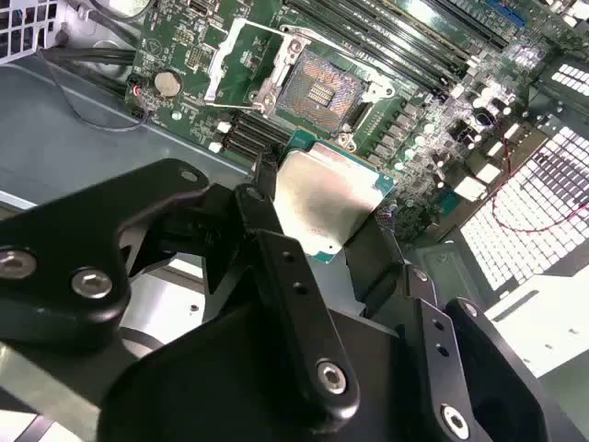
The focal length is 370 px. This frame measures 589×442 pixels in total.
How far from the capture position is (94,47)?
0.291 m

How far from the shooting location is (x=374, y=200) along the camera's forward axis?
15.0cm

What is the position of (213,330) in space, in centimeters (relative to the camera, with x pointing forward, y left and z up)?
(7.1, 1.6, -2.2)

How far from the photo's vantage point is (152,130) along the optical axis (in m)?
0.311

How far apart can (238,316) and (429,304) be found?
0.056 meters

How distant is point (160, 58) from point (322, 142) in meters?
0.198

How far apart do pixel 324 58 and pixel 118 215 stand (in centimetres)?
24.1

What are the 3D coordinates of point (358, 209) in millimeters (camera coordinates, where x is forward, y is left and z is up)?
(151, -27, 4)

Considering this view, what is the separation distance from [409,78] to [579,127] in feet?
0.406

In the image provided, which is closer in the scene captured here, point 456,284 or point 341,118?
point 456,284

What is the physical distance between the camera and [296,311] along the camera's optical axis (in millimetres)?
73

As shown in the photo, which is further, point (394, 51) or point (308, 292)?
point (394, 51)

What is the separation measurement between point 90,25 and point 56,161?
5.23 inches

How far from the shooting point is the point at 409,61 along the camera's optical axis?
27.8cm

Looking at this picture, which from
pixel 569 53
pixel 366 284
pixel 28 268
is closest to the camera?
pixel 28 268

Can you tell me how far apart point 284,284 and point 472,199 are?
28.6 centimetres

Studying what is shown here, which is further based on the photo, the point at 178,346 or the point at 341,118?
the point at 341,118

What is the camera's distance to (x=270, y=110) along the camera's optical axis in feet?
0.991

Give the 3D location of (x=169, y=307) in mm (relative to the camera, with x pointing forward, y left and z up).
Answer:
(406, 138, -98)

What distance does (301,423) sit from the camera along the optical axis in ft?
0.199

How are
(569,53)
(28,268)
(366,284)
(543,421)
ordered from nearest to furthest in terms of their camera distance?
(28,268) < (543,421) < (366,284) < (569,53)

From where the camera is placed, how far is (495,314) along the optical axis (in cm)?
24.5

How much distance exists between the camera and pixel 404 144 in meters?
0.320
